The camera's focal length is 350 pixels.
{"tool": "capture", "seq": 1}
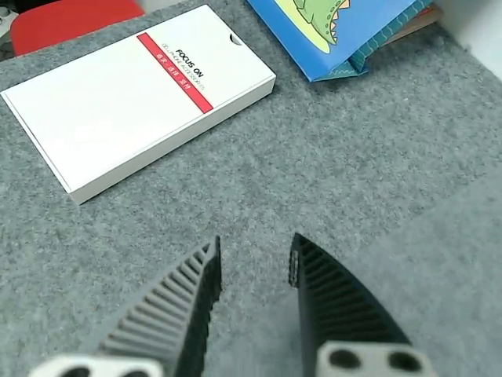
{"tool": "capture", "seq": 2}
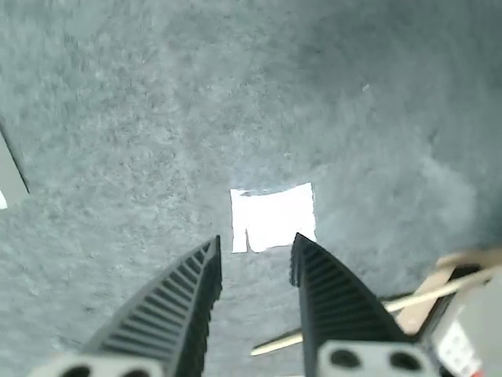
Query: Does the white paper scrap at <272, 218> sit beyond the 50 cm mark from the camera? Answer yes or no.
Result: no
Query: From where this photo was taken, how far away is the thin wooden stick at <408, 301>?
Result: ~23.7 cm
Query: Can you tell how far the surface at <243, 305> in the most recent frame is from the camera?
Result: ~26.0 cm
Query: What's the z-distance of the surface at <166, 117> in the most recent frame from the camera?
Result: ~22.8 cm
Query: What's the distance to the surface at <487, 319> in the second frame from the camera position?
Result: ~18.7 cm
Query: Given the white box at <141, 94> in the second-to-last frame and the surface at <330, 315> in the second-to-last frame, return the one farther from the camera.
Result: the white box at <141, 94> in the second-to-last frame
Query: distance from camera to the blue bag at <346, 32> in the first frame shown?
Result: ~28.3 cm
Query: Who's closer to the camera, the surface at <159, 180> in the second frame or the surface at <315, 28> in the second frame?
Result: the surface at <315, 28> in the second frame
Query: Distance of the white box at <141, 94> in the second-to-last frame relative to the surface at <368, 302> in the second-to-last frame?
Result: ~22.7 cm
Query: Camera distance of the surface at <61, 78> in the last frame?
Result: ~23.2 cm
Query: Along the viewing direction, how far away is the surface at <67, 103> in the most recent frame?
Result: ~23.6 cm
